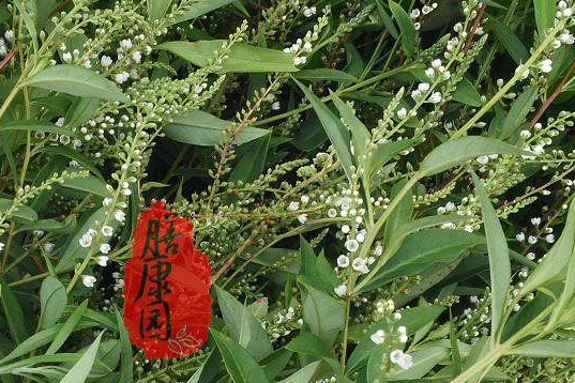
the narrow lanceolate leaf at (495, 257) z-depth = 62.8 centimeters
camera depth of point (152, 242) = 69.9 centimeters
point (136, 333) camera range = 69.5 centimeters
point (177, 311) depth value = 69.6 centimeters
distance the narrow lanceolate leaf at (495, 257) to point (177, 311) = 16.4 centimeters
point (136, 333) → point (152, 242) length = 4.8 centimeters
